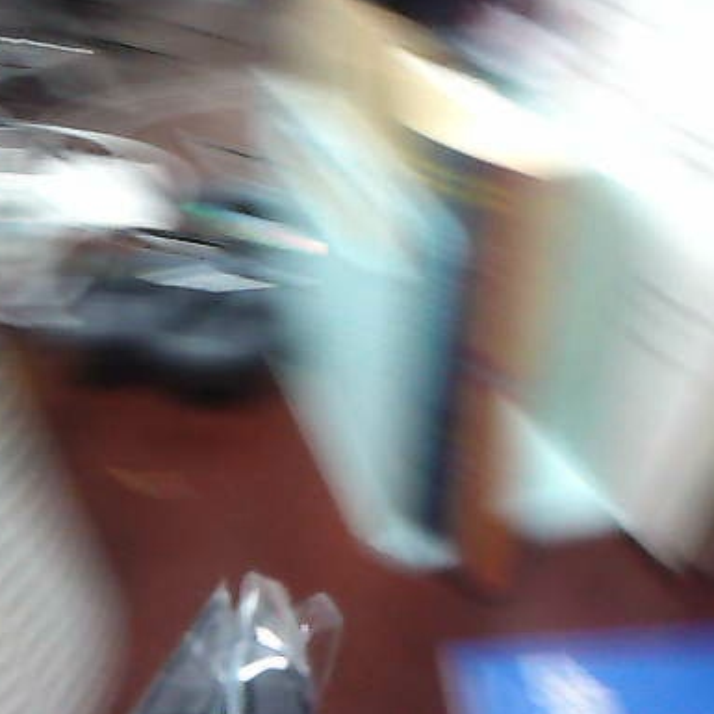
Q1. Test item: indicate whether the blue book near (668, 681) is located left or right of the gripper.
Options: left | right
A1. right

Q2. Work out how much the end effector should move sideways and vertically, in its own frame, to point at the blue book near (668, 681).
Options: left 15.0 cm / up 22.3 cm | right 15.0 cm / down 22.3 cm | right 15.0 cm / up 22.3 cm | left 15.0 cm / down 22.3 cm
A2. right 15.0 cm / down 22.3 cm

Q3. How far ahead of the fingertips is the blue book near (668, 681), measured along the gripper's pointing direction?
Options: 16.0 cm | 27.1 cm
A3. 16.0 cm

